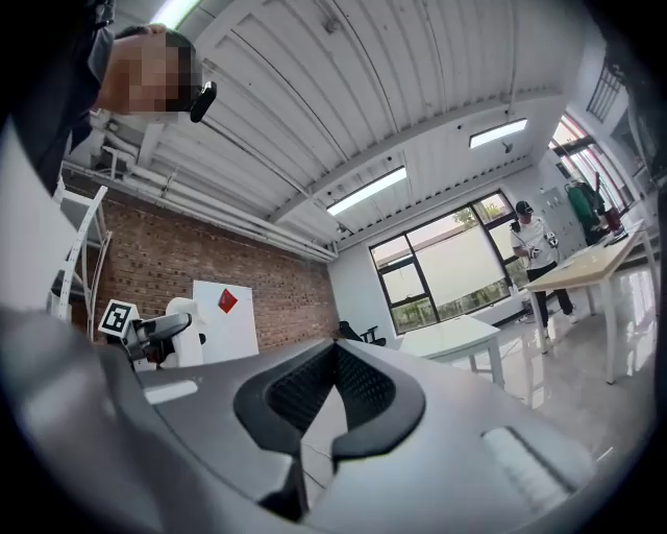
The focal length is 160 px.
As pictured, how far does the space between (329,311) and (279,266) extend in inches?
58.25

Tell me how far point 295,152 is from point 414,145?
1577mm

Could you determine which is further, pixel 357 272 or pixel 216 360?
pixel 357 272

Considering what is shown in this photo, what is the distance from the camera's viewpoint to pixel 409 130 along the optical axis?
1.460 meters

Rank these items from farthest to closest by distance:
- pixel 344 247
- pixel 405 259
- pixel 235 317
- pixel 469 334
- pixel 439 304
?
pixel 344 247 > pixel 405 259 > pixel 439 304 > pixel 235 317 > pixel 469 334

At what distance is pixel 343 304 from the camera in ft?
11.747

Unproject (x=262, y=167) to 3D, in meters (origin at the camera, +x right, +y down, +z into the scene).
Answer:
(-0.903, -1.135, 1.622)

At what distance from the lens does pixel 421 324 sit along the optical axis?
292.6 cm

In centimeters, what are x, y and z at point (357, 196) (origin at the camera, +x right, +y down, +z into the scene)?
(27.6, -86.4, 198.7)

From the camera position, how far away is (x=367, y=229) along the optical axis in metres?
3.524

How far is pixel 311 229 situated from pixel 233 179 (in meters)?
1.718

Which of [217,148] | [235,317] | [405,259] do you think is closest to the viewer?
[235,317]

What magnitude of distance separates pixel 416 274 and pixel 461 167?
2324 mm

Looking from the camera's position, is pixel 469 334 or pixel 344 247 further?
pixel 344 247

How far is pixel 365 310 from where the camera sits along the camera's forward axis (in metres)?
3.319

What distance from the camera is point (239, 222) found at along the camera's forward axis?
1.837 m

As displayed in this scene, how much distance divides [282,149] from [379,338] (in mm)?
3471

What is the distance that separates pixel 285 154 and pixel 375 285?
288.0 centimetres

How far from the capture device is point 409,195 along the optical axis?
9.059 ft

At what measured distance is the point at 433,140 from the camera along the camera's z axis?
1658 millimetres

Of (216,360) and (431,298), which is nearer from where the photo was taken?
(216,360)

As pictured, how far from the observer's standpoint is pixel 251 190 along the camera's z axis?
6.138 feet

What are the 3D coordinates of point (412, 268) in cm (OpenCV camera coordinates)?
(164.2, 15.1, 324.5)
